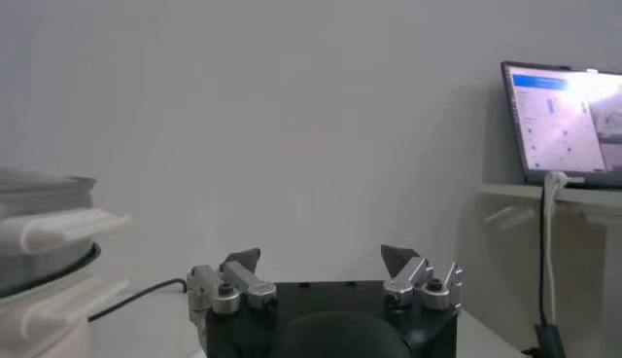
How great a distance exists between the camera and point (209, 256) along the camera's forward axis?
1.981 feet

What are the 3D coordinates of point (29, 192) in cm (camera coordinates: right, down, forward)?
(-20.7, 0.5, 23.1)

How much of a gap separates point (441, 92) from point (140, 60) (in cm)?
60.7

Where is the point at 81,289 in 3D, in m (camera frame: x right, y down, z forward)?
(-0.189, 0.085, 0.258)

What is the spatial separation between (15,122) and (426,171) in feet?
2.538

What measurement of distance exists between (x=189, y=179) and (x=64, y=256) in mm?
329

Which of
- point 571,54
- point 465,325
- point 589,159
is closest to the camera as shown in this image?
point 465,325

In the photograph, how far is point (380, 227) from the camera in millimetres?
677

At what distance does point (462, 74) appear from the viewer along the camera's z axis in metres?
0.712

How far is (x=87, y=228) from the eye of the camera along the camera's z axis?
24.0cm

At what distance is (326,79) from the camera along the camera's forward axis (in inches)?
25.28

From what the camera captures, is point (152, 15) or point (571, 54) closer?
point (152, 15)

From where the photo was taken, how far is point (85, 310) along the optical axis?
0.233 meters

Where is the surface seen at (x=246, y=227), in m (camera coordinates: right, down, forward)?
(-0.129, 0.081, 0.617)

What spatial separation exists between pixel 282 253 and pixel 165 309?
0.223 m

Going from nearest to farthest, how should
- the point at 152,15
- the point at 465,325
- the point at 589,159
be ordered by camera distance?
the point at 465,325 → the point at 152,15 → the point at 589,159

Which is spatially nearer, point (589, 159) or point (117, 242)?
point (117, 242)

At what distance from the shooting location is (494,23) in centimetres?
72.6

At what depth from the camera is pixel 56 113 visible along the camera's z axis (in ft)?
1.801

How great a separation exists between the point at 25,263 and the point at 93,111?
1.370 feet

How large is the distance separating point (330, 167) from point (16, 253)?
504 mm

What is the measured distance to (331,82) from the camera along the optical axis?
645 mm
